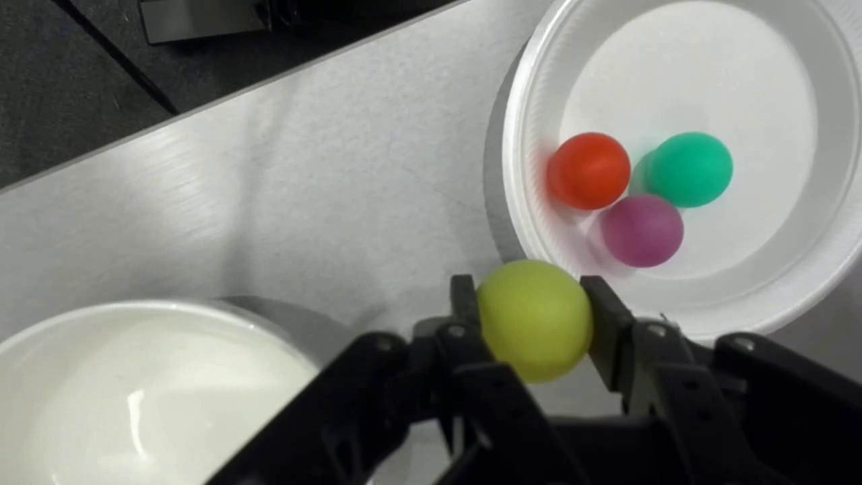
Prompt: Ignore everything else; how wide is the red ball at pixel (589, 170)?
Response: My estimate is 4.4 cm.

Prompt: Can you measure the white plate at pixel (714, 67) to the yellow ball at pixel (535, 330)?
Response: Approximately 21.7 cm.

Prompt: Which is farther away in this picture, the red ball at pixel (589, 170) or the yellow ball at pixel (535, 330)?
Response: The red ball sits farther back.

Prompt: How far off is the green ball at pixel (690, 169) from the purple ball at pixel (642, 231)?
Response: Straight line: 4.0 cm.

